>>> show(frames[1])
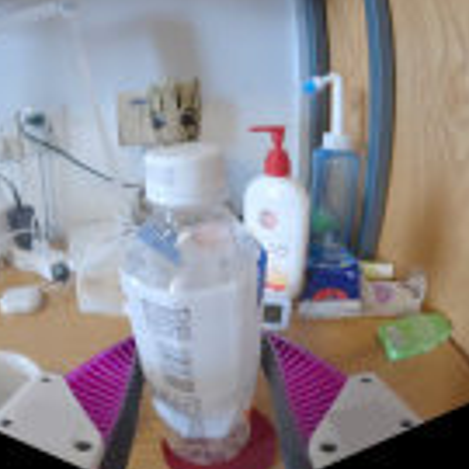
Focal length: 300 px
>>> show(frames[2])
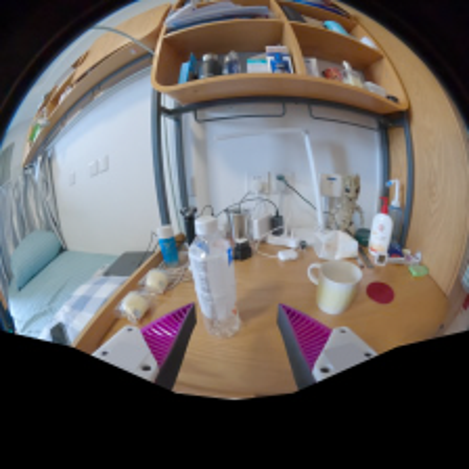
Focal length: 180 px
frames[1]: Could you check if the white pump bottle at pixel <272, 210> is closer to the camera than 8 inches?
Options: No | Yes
No
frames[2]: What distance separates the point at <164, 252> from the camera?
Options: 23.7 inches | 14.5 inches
23.7 inches
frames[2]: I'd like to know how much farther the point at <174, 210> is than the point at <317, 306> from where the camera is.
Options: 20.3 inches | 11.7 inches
20.3 inches
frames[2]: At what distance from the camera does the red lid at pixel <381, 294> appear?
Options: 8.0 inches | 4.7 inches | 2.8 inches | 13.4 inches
13.4 inches
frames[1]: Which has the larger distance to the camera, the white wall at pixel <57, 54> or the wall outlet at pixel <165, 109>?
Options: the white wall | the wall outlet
the white wall
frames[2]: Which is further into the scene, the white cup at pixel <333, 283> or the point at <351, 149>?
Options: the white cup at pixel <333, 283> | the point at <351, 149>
the point at <351, 149>
